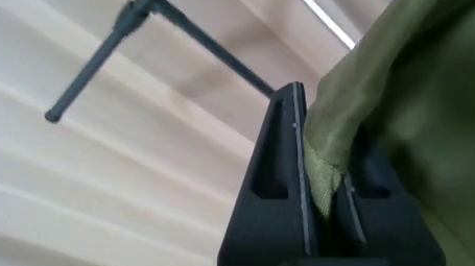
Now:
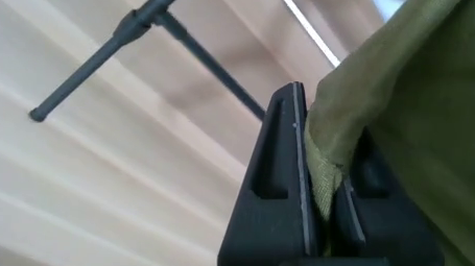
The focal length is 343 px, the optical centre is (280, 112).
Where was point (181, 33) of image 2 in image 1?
[180, 19]
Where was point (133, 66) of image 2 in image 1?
[138, 59]
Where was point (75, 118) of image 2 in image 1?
[89, 117]
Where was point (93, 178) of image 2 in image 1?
[114, 174]
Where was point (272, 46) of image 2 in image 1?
[276, 25]
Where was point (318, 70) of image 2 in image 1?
[326, 45]
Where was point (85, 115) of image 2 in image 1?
[98, 113]
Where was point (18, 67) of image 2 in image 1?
[27, 72]
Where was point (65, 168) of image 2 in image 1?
[86, 166]
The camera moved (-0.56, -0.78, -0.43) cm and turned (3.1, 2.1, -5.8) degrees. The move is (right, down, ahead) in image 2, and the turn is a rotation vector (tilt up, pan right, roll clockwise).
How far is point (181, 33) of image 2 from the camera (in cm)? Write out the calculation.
Same point in image 1: (180, 19)
Lens distortion: small
With the camera's turn undone = (180, 19) rotated by (-3.1, -2.1, 5.8) degrees = (177, 28)
Shift in y = 28 − 33 = -5 px, too small to triangulate
Depth by eye ≈ 49.3 cm
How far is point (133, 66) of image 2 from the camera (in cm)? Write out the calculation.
Same point in image 1: (138, 59)
Lens distortion: small
With the camera's turn undone = (138, 59) rotated by (-3.1, -2.1, 5.8) degrees = (130, 62)
Shift in y = 62 − 66 = -4 px, too small to triangulate
Depth by eye ≈ 82.2 cm
